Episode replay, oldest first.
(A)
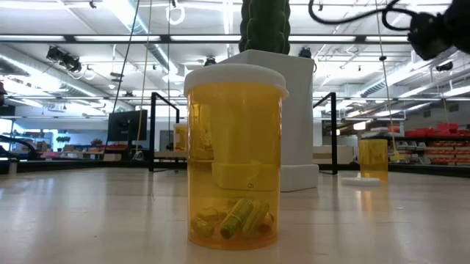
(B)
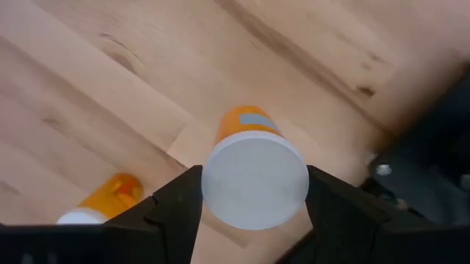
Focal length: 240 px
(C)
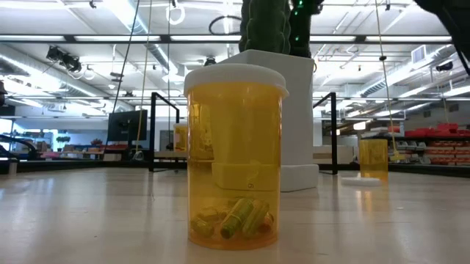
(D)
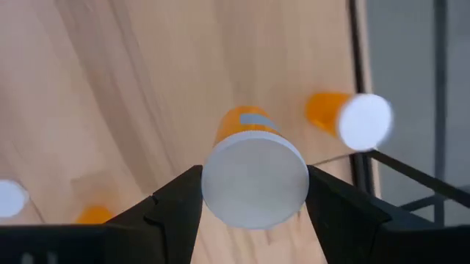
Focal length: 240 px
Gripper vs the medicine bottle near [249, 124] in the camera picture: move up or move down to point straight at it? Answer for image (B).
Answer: up
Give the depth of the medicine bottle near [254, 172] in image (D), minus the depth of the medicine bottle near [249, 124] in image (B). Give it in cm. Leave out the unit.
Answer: -2.0
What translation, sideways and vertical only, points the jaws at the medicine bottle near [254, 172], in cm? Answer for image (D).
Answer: left: 0.2, up: 0.8
